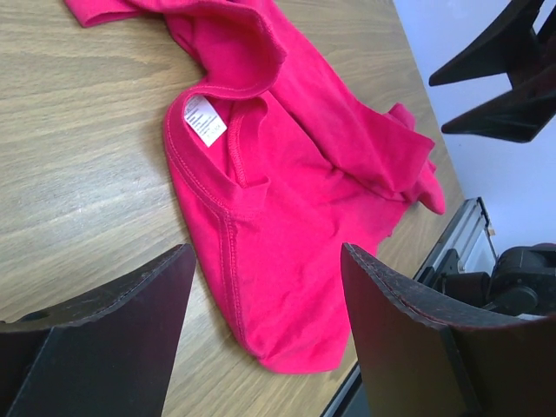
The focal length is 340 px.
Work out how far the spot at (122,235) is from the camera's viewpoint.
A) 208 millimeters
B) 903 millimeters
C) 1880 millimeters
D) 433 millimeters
A)
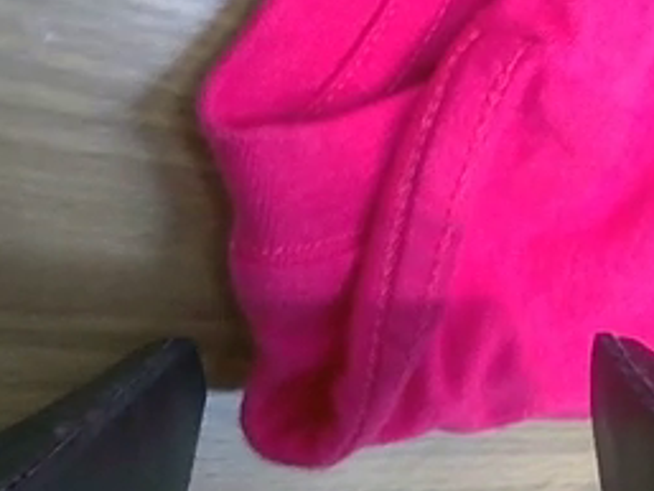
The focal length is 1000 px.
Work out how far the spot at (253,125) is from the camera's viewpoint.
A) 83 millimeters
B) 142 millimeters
B)
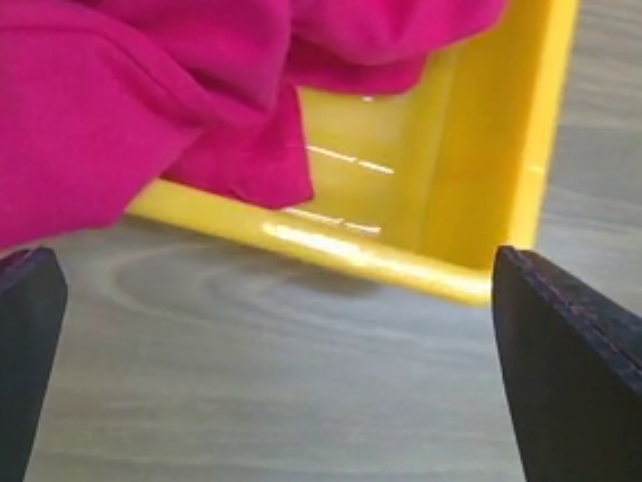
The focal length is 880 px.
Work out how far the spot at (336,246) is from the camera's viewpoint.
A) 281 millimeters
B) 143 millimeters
A)
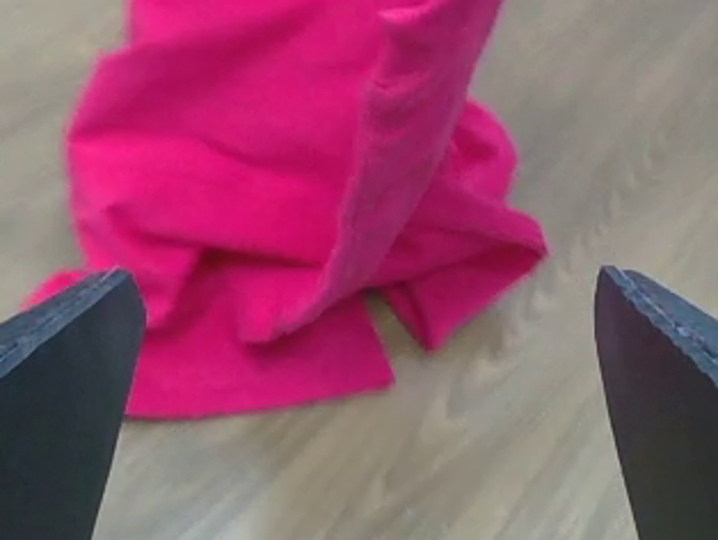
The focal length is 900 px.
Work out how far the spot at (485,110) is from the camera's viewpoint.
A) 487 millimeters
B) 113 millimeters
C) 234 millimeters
A)
